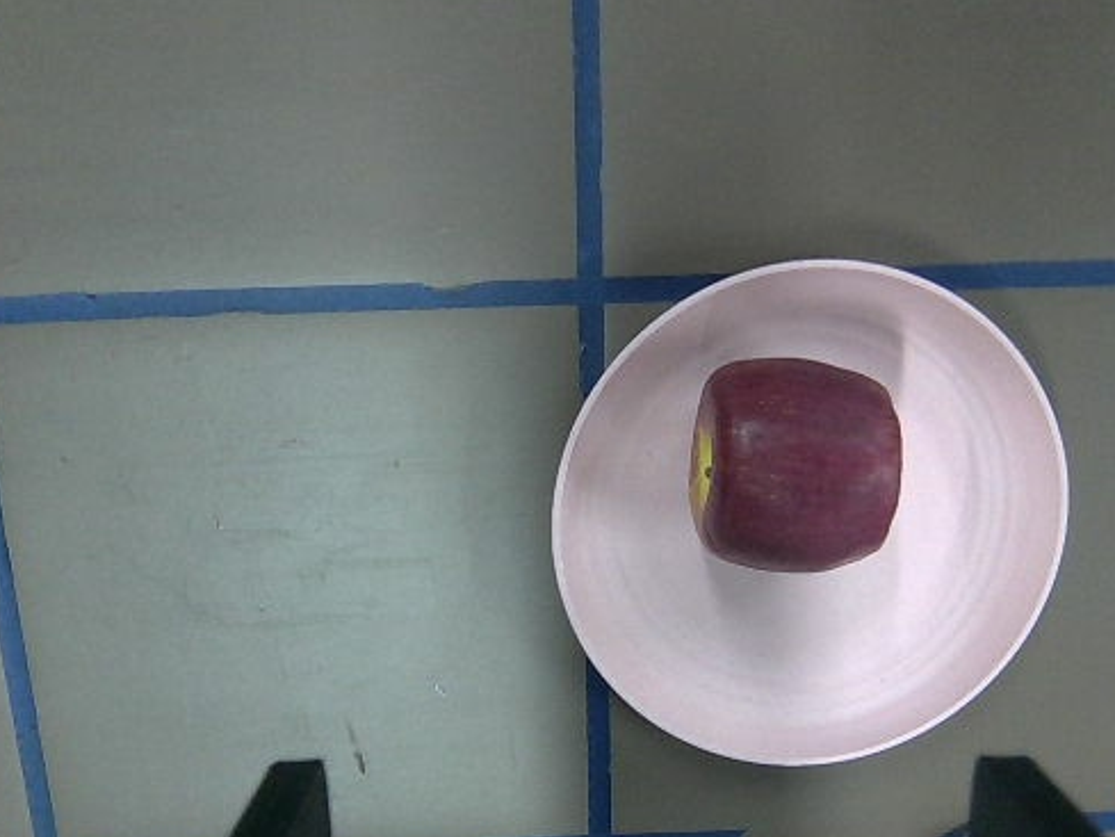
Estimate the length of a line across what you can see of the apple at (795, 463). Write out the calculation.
True span ≈ 7.2 cm
Opposite edges: (795, 359), (795, 571)
Span in the image = 571 - 359 = 212 px
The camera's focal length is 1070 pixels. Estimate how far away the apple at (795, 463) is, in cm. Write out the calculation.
Distance = focal length * true span / span in the image = 1070 * 7.2 / 212 = 36.3 cm
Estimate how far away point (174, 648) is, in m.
0.438
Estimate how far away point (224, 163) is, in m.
0.389
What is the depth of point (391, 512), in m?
0.425
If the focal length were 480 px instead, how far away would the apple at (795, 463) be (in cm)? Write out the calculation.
Distance = focal length * true span / span in the image = 480 * 7.2 / 212 = 16.3 cm
